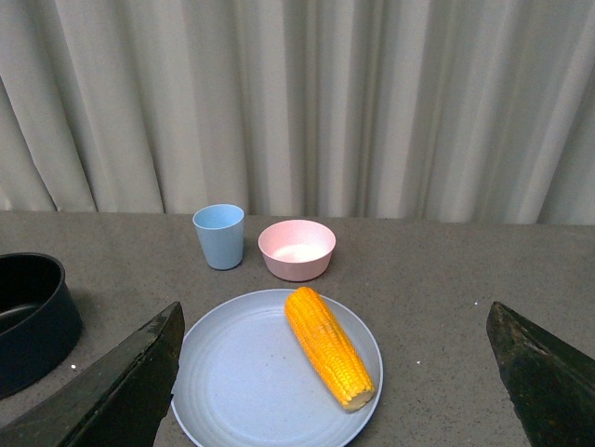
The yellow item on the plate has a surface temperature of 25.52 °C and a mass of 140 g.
1. If you measured from the camera, would the corn seen at (331, 346) or point (251, 336) be closer? Answer in JSON.
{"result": "corn seen at (331, 346)"}
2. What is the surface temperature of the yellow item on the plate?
25.52 °C
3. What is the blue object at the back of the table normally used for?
It is a cup, normally used for holding drinks.
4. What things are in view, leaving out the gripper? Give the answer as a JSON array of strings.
["corn", "plate", "blue cup", "pink bowl", "dark bowl", "curtain", "table"]
5. How far from the corn seen at (331, 346) is point (377, 393) in centimeters? Roughly is fine. Answer in JSON.
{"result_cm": 6}
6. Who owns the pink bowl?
The photo can't show who owns the pink bowl.
7. what's the real distance point (405, 263) to point (207, 371)
(Unit: centimeters) Roughly is fine. Answer in JSON.
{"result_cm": 35}
8. Give me the direct distance from point (251, 336) to point (509, 43). (Unit: centimeters) Roughly is fine. Answer in JSON.
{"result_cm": 57}
